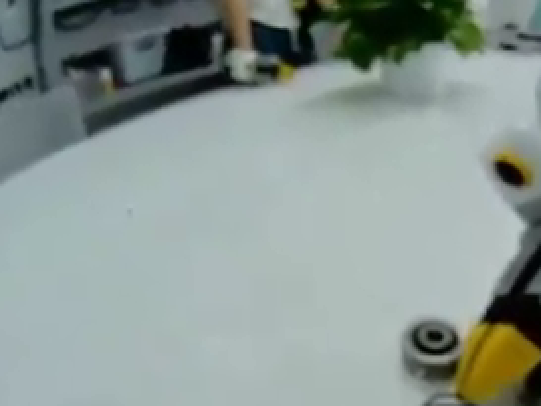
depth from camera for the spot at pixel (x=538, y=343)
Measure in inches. It's roughly 6.9 in from the lens.
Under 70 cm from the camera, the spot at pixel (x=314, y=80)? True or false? False
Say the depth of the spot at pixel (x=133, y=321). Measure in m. It's roughly 0.342 m from the lens.
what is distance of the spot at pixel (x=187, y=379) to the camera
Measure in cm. It's about 27.4 cm away.
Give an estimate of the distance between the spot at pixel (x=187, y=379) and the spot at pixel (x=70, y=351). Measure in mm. I get 129 mm.
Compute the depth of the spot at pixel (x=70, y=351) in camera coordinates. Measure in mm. About 323 mm from the camera.
